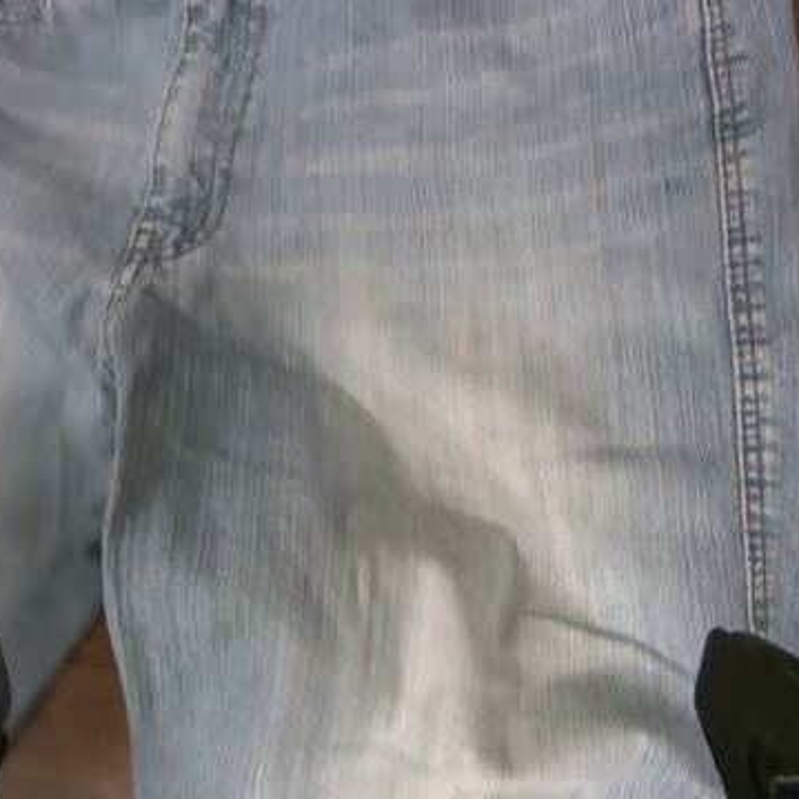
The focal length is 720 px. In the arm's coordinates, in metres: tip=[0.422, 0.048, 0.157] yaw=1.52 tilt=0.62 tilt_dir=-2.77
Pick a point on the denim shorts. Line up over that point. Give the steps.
Denim shorts: at (314, 320)
Where the gripper would land: (503, 556)
Gap right in the picture ≈ -0.073 m
Gap up in the picture ≈ 0.089 m
Picture right, in the arm's axes = (cos(yaw), sin(yaw)) = (cos(1.52), sin(1.52)) = (0.051, 0.999)
Picture up, in the arm's axes = (-sin(yaw), cos(yaw)) = (-0.999, 0.051)
Move = gap right × picture right + gap up × picture up = -0.073 × (0.051, 0.999) + 0.089 × (-0.999, 0.051) = (-0.093, -0.068) m
Target = tip + move = (0.422, 0.048) + (-0.093, -0.068) = (0.329, -0.020) m
Length of the move = √((-0.093)² + (-0.068)²) = 0.115 m
Already lined up (within 0.02 m)? 0.115 ≥ 0.02, so no
